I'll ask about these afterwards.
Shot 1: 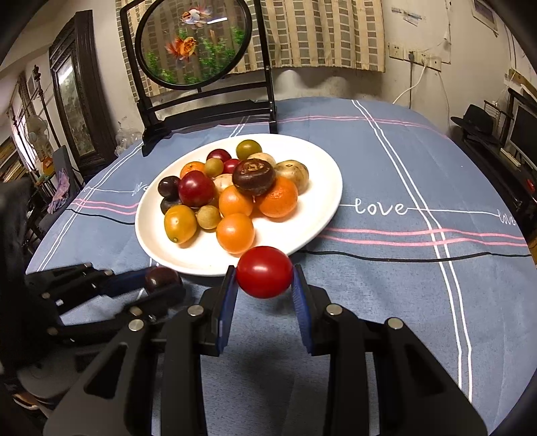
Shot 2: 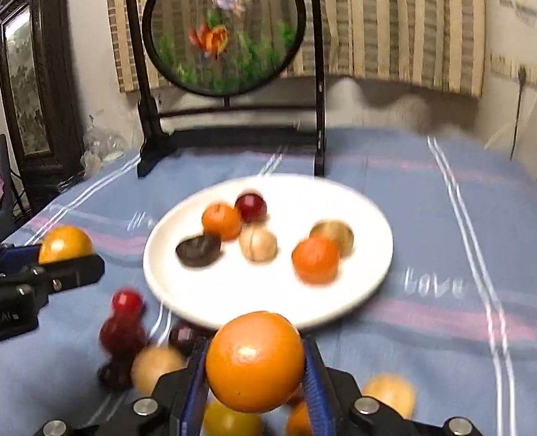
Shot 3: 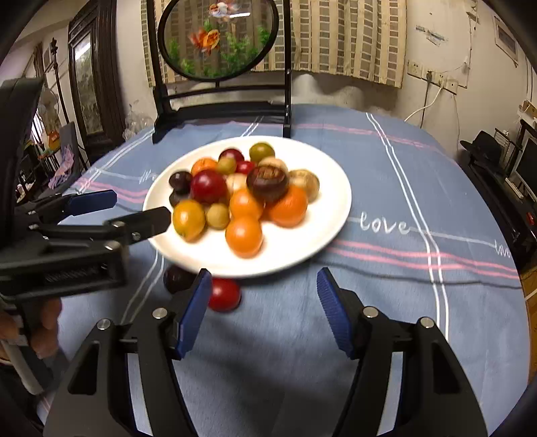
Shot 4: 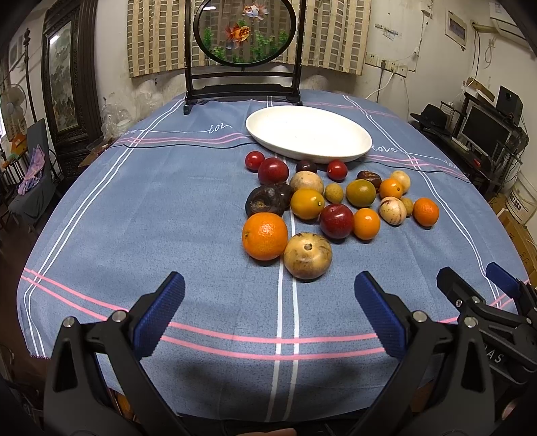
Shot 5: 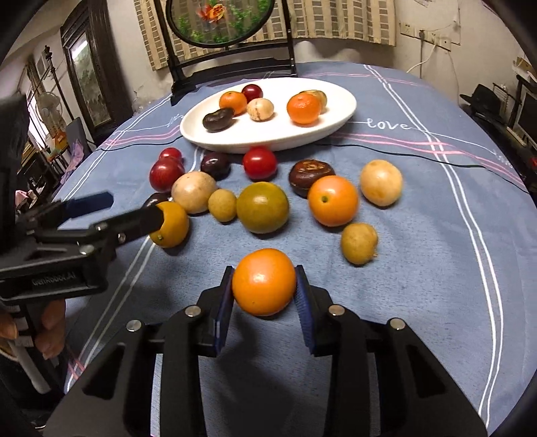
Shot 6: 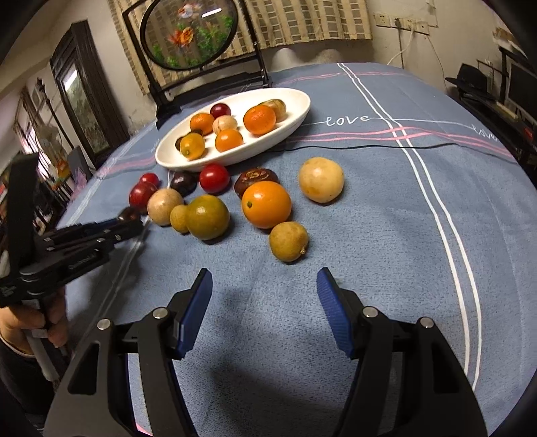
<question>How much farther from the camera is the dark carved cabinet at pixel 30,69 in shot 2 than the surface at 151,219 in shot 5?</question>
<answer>106.3 cm</answer>
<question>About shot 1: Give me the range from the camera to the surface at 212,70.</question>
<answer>37.9 cm</answer>
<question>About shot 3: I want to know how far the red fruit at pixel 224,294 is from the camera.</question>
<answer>15.5 cm</answer>
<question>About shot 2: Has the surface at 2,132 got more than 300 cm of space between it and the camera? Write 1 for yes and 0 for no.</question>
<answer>0</answer>
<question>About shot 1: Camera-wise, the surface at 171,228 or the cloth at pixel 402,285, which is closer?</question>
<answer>the cloth at pixel 402,285</answer>
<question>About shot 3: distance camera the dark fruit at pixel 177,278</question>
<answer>16.8 cm</answer>
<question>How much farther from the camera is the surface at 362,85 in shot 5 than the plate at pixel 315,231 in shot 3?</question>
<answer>13.1 cm</answer>
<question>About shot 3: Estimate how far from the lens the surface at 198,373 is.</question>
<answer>12.5 cm</answer>
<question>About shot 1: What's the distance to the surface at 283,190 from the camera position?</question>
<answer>20.1 cm</answer>
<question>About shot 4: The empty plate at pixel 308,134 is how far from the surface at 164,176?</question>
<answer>29.4 cm</answer>
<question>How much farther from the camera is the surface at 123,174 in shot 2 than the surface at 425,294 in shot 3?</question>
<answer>43.4 cm</answer>
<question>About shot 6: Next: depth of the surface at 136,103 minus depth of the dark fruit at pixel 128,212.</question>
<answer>98.3 cm</answer>
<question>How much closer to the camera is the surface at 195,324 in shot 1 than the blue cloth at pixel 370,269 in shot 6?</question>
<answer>5.2 cm</answer>
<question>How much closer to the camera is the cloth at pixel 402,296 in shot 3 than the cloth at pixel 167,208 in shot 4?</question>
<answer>9.2 cm</answer>
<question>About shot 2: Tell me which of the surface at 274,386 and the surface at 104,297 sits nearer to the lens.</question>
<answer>the surface at 274,386</answer>
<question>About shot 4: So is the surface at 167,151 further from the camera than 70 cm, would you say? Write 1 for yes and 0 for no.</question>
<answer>0</answer>
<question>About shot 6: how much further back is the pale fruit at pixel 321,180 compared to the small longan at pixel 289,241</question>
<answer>2.1 cm</answer>
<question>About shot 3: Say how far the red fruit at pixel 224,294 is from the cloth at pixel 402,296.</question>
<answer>16.6 cm</answer>
